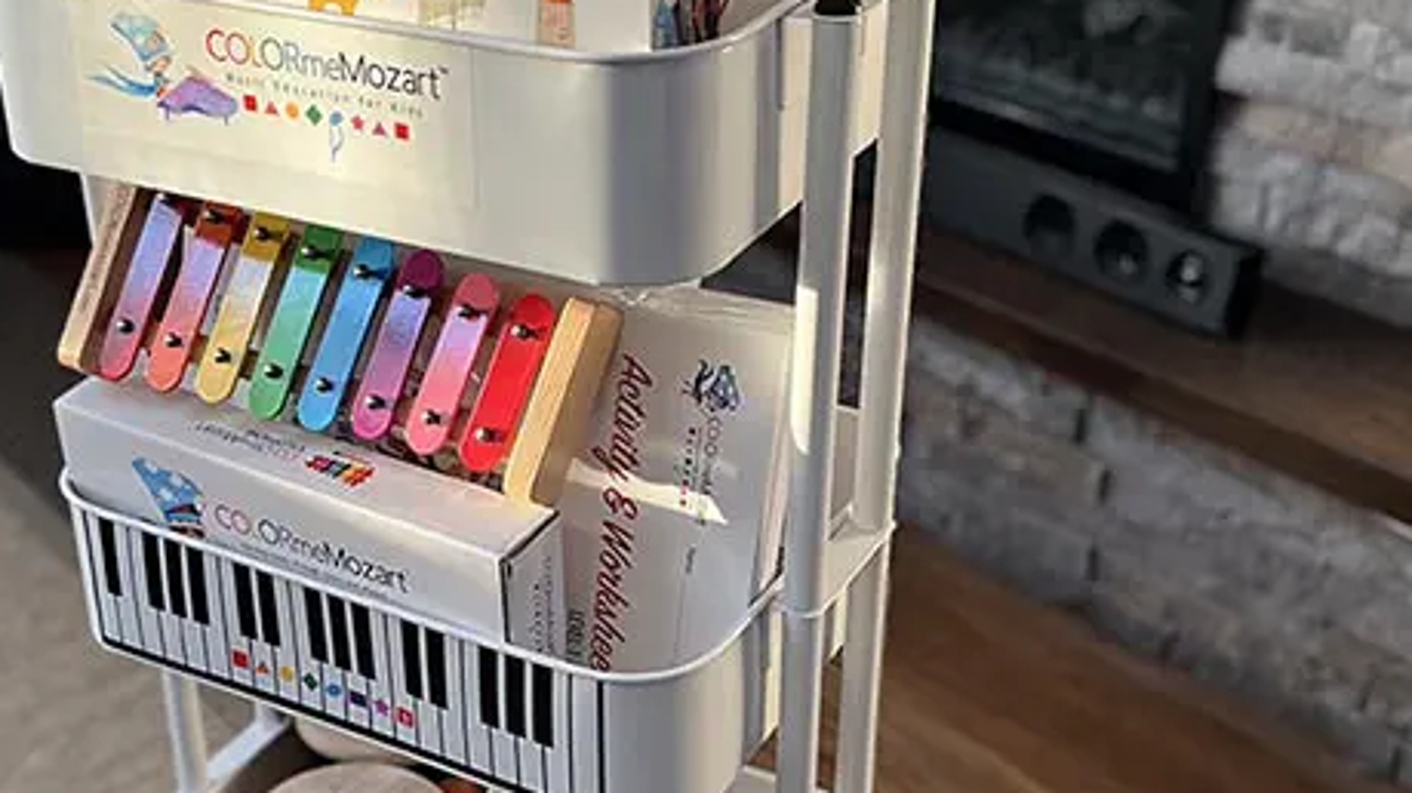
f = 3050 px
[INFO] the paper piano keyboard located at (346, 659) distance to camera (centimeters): 153.3
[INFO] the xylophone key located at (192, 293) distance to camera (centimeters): 153.8
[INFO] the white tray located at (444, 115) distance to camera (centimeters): 135.3
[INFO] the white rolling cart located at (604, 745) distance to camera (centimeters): 146.8
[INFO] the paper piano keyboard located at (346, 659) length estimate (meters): 0.278
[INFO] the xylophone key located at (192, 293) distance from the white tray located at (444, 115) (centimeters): 23.7
